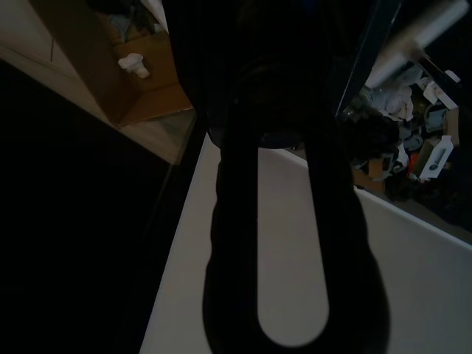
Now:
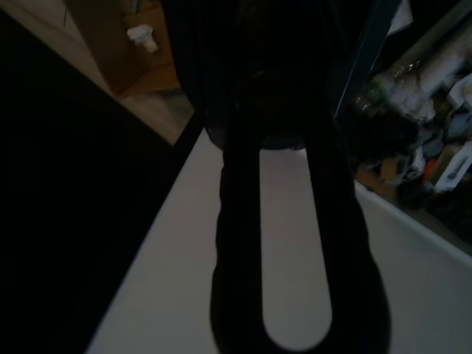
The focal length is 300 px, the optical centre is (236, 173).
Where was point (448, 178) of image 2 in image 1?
[430, 169]
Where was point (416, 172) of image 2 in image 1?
[400, 166]
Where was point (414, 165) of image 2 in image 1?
[397, 161]
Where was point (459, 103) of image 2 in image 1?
[432, 102]
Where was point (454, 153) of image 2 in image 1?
[433, 146]
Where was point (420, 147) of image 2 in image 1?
[401, 144]
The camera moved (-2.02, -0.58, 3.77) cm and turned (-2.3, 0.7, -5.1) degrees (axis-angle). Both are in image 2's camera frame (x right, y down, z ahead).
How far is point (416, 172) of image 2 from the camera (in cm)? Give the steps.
In image 1: (400, 166)
Lens distortion: small
Without the rotation = (400, 166) rotated by (2.3, -0.7, 5.1) degrees = (396, 168)
Disparity in x = 396 - 416 = -20 px
Pixels from centre = 396 - 236 = 160 px
Depth = (focal length * move right - pixels from centre * move ahead) / disparity = (300 * (-2.02) - 160 * 3.77) / (-20) = (-606 - 603.2) / (-20) = -1209.2 / (-20) = 60.5 cm
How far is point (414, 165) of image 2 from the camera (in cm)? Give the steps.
In image 1: (397, 161)
Lens distortion: small
Without the rotation = (397, 161) rotated by (2.3, -0.7, 5.1) degrees = (394, 163)
Disparity in x = 394 - 414 = -20 px
Pixels from centre = 394 - 236 = 158 px
Depth = (focal length * move right - pixels from centre * move ahead) / disparity = (300 * (-2.02) - 158 * 3.77) / (-20) = (-606 - 595.66) / (-20) = -1201.66 / (-20) = 60.1 cm
